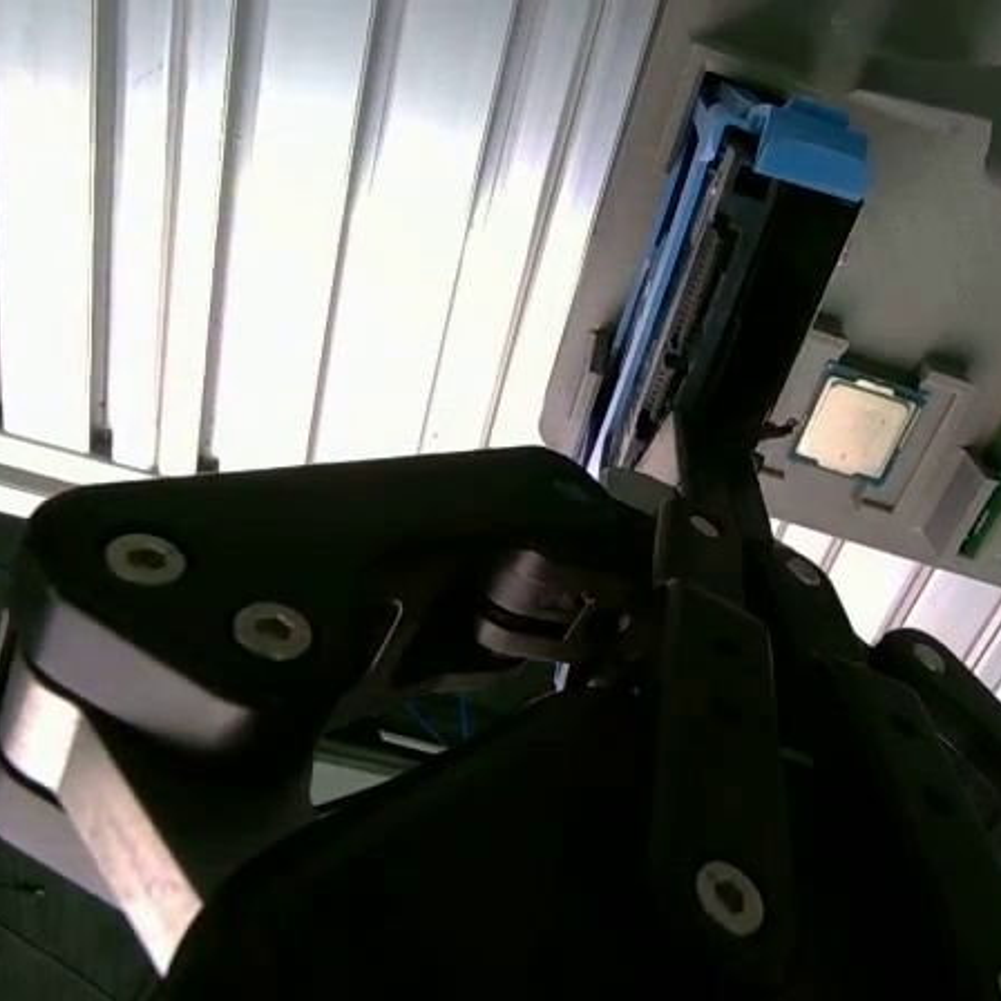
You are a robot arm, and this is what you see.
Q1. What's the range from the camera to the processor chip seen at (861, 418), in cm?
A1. Its depth is about 29.8 cm.

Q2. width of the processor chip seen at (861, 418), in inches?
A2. Around 1.3 in across.

